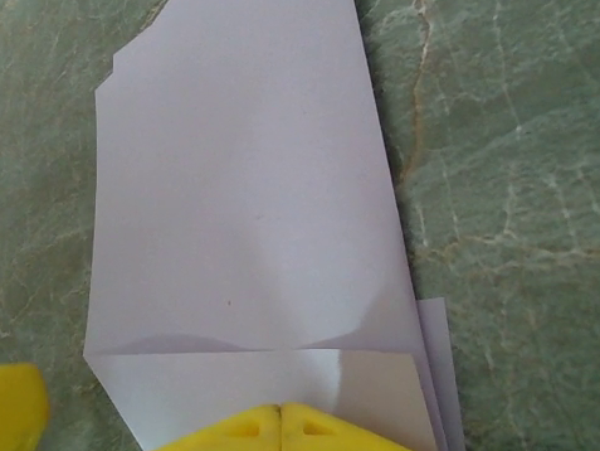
How far from the camera would you say the spot at (352, 281) is, in centimeters? Roughly is fine. Return JSON. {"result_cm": 9}
How far from the camera would you say the spot at (452, 218) is, in centimeters? Roughly is fine. Return JSON. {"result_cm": 9}
How far from the camera would you say the spot at (25, 258) is, in centimeters? Roughly is fine. Return JSON. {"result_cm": 19}
How far from the camera would you say the spot at (562, 386) is, in centimeters? Roughly is fine. Return JSON. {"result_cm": 7}
How far from the camera would you say the spot at (43, 302) is, in centimeters? Roughly is fine. Return JSON. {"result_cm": 17}
How far from the camera would you say the spot at (189, 299) is, in centimeters? Roughly is fine. Return JSON. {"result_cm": 12}
Need depth of the spot at (188, 11) from the camera. (in centimeters) Roughly is fine. Return JSON. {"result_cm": 14}
Checking: how far is the spot at (352, 281) from the spot at (562, 386), in centimeters? Roughly is fine. Return JSON. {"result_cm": 4}
